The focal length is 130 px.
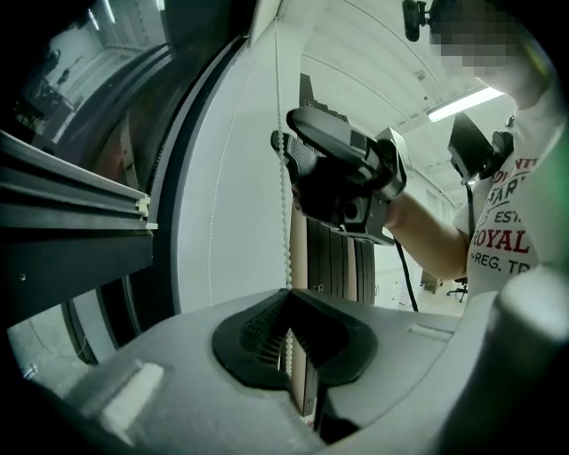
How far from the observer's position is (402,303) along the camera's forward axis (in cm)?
163.7

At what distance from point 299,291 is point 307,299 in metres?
0.01

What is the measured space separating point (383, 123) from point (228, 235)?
2.78 meters

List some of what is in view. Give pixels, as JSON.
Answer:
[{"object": "bead chain", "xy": [284, 214]}]

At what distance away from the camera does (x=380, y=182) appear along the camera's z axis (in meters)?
0.12

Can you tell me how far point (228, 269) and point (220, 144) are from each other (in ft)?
0.93

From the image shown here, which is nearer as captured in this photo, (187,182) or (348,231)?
(348,231)

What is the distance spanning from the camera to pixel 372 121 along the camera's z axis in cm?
163.9

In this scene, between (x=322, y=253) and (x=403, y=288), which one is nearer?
(x=322, y=253)

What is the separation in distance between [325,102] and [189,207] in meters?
2.25

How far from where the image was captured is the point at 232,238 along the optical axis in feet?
0.88

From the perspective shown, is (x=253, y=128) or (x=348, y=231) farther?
(x=253, y=128)

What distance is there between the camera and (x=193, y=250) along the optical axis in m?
0.24

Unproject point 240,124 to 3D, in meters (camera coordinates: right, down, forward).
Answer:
(-0.115, -0.253, 0.281)

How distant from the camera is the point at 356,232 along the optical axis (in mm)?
144

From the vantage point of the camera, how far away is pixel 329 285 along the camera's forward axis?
1.379ft

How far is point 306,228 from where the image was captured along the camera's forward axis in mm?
377

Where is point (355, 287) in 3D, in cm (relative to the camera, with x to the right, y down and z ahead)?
(29.5, 26.8, 51.2)
